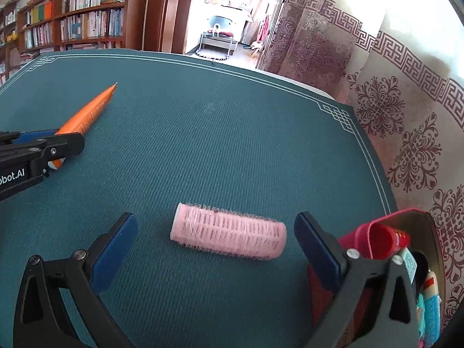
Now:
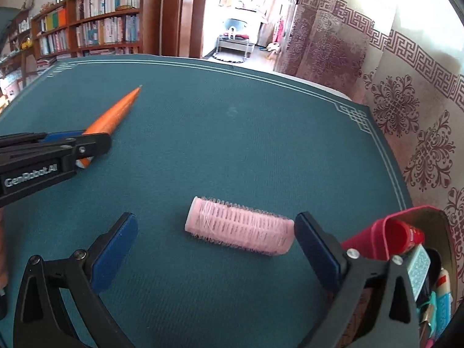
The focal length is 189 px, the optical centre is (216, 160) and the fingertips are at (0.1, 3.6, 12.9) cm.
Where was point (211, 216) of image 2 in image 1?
[198, 223]
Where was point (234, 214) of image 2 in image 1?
[222, 220]
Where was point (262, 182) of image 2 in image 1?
[248, 183]
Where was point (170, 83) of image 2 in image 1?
[150, 78]
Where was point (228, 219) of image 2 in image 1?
[215, 225]
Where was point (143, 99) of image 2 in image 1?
[119, 96]
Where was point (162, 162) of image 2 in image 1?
[139, 163]
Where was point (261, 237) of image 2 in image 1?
[251, 242]
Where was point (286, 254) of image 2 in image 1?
[279, 258]
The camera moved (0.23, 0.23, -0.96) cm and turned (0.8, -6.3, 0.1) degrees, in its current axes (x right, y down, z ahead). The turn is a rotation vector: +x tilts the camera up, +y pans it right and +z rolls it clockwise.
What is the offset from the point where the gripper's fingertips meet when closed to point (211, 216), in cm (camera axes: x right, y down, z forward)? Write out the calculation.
In image 1: (198, 223)
Lens distortion: small
Without the rotation = (198, 223) rotated by (-0.8, 6.3, -0.1) degrees = (219, 226)
Parallax in y = 226 − 216 = 10 px
Pixels from centre = 226 − 160 = 66 px
Depth = (focal length × move down − pixels from centre × move ahead) ÷ parallax = (189 × 0.23 − 66 × (-0.96)) ÷ 10 = (43.47 − (-63.36)) ÷ 10 = 106.83 ÷ 10 = 10.7 cm
Right of the camera = (x − centre x) × depth ÷ focal length = (211 − 216) × 10.7 ÷ 189 = -0.3 cm
Down from the camera = (y − centre y) × depth ÷ focal length = (216 − 160) × 10.7 ÷ 189 = 3.2 cm
From the fingertips = (right, down, depth) − fingertips = (-0.3, 3.2, 10.7) − (0.1, 3.6, 12.9) = (-0.4, -0.4, -2.2) cm
If I closed now, would that point be between the fingertips? yes
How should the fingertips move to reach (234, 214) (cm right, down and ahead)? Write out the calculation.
In image 1: (222, 220)
Lens distortion: small
Without the rotation = (222, 220) rotated by (-0.8, 6.3, -0.1) degrees = (243, 223)
Parallax in x = 243 − 234 = 9 px, too small to triangulate
Depth by eye ≈ 11.5 cm
Right of the camera = (x − centre x) × depth ÷ focal length = (234 − 216) × 11.5 ÷ 189 = 1.1 cm
Down from the camera = (y − centre y) × depth ÷ focal length = (214 − 160) × 11.5 ÷ 189 = 3.3 cm
From the fingertips = (right, down, depth) − fingertips = (1.1, 3.3, 11.5) − (0.1, 3.6, 12.9) = (1.0, -0.3, -1.4) cm
If I closed now, would that point be between the fingertips? yes
